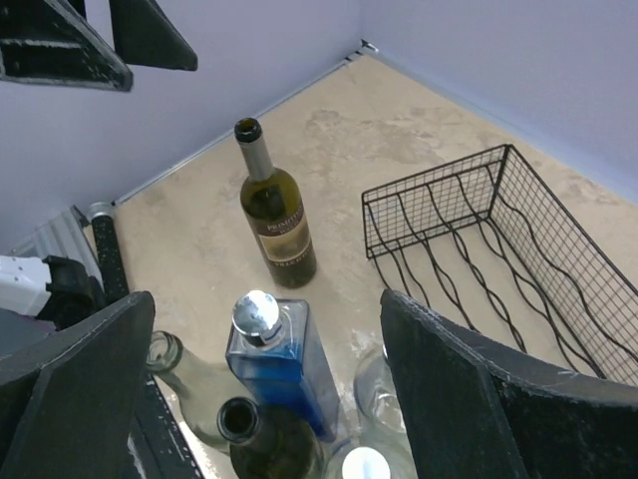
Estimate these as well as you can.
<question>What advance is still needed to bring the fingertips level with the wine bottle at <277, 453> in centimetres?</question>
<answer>3.2</answer>
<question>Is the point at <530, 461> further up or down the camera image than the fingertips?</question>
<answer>down</answer>
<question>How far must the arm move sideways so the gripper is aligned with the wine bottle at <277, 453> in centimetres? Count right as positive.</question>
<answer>0.8</answer>
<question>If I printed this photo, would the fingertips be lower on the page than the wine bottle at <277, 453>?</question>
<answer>no</answer>
